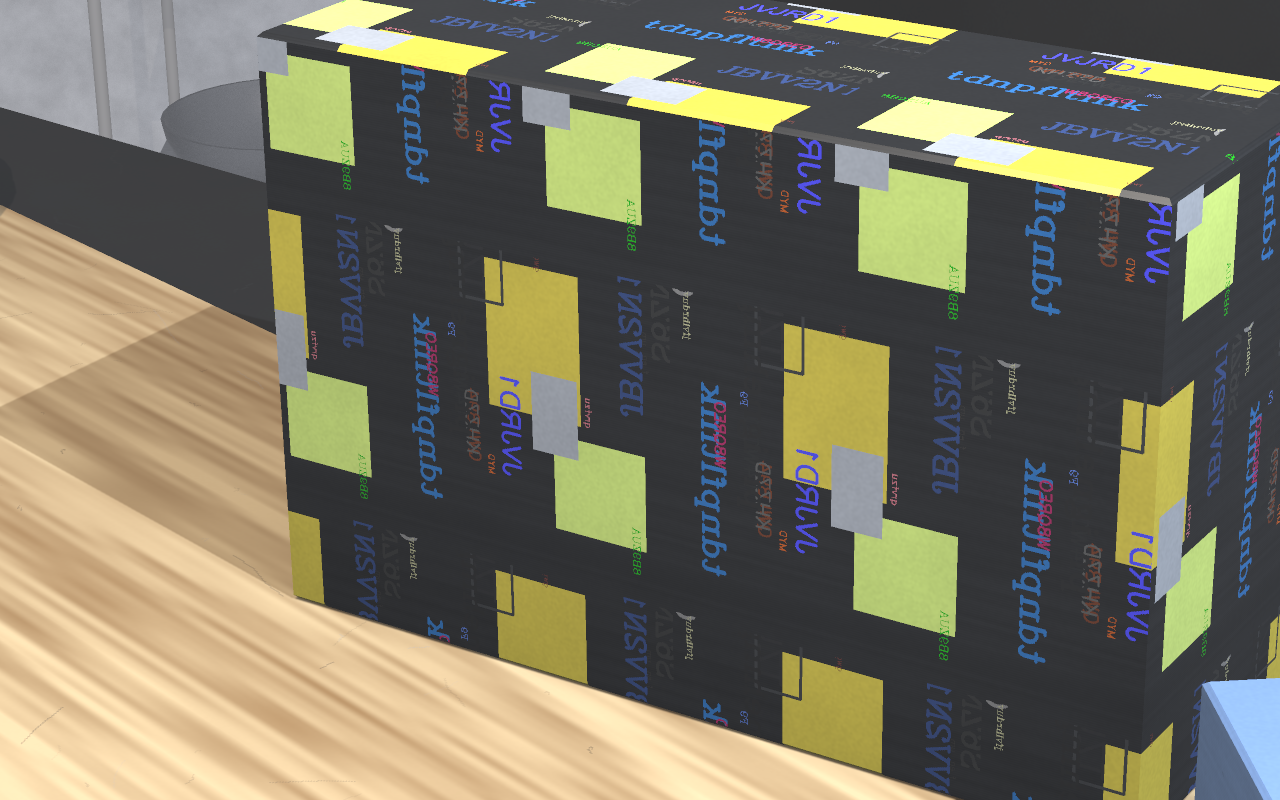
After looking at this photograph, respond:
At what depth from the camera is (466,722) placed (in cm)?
50.0

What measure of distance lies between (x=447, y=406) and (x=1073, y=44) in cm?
43.6

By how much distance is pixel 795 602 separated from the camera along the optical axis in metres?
0.479

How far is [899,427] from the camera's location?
0.457 meters

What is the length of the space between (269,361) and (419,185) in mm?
160

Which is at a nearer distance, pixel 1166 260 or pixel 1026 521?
pixel 1166 260

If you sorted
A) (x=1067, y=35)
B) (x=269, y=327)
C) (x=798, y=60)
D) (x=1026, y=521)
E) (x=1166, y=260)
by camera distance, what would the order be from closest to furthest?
(x=1166, y=260) → (x=1026, y=521) → (x=798, y=60) → (x=269, y=327) → (x=1067, y=35)

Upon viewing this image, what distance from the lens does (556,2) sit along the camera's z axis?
0.515m

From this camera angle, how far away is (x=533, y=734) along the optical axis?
496 mm

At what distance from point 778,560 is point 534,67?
0.284 ft

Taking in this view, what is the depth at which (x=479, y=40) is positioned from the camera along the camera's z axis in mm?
495

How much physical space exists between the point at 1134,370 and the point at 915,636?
62 millimetres

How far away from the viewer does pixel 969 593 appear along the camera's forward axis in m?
0.460

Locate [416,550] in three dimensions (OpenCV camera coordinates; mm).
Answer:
(-38, 26, 521)

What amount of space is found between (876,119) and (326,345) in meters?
0.113

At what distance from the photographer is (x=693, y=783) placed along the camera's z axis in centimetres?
48.1

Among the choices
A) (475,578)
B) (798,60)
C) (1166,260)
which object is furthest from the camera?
(475,578)

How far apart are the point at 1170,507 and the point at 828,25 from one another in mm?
107

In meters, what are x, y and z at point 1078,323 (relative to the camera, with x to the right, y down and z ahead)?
(0.062, -0.011, 0.433)

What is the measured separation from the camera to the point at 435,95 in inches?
19.08

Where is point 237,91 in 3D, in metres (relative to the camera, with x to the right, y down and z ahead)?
(-0.345, -0.265, 2.614)

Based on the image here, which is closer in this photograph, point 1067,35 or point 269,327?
point 269,327

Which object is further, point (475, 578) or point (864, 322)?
point (475, 578)
